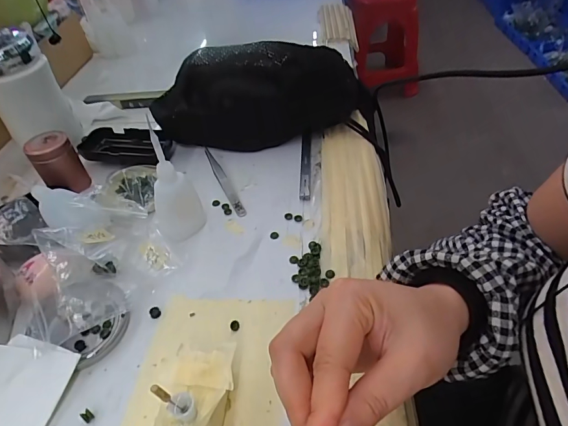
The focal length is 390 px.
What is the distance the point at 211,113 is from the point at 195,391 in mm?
319

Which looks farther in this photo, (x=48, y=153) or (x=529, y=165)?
(x=529, y=165)

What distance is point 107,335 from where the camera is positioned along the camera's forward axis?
12.45 inches

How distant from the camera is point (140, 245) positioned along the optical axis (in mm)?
378

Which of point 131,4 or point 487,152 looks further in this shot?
point 487,152

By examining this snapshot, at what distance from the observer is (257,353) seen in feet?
0.962

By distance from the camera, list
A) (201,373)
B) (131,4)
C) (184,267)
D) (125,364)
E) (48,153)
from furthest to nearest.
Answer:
1. (131,4)
2. (48,153)
3. (184,267)
4. (125,364)
5. (201,373)

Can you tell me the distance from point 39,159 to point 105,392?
0.257 metres

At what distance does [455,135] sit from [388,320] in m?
1.721

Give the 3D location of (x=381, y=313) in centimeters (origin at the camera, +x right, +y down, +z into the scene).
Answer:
(5.2, 5.3, 20.4)

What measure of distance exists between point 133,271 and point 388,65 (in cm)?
216.1

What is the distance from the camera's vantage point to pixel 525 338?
24.7cm

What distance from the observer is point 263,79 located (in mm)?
449

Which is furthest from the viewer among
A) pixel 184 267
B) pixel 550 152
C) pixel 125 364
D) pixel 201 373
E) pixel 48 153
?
pixel 550 152

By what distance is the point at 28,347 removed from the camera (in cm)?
28.8

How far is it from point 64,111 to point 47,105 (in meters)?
0.022

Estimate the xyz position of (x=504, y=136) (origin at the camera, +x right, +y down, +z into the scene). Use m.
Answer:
(0.987, -0.344, 1.733)

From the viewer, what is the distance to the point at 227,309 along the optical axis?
32.4 cm

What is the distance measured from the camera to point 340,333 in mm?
192

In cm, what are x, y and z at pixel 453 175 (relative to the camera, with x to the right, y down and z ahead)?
(76.5, -17.1, 174.8)

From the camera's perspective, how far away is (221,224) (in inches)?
15.55

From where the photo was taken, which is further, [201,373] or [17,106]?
[17,106]

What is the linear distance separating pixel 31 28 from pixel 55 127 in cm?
22.3
